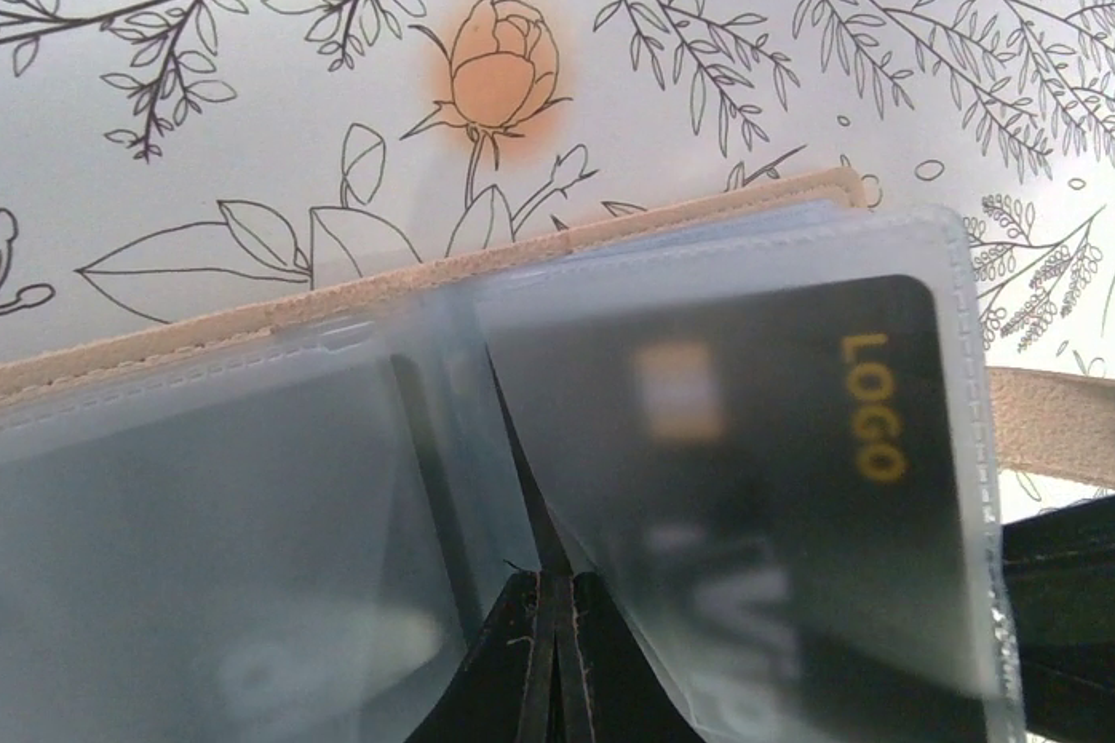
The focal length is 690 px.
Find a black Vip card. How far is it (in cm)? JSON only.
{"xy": [817, 465], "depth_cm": 7.1}
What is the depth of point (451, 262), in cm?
9.4
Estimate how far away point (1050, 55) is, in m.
0.144
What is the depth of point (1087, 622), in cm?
6.7
